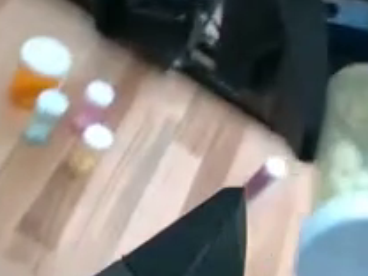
Would you say the spot at pixel (x=305, y=82) or the spot at pixel (x=356, y=130) is farther from the camera? -> The spot at pixel (x=305, y=82)
How far is the spot at pixel (x=311, y=98) from where the picture was taken, in cm? -> 14.2 cm
Distance between the spot at pixel (x=262, y=271) and the spot at pixel (x=305, y=82) please
Answer in cm. -> 53.1 cm
How far is it from the spot at pixel (x=66, y=89) over to the spot at pixel (x=356, y=130), in cm? -> 56.7 cm
What's the length of the vector from the spot at pixel (x=96, y=92) to the spot at pixel (x=121, y=142), in cm? -> 8.1 cm
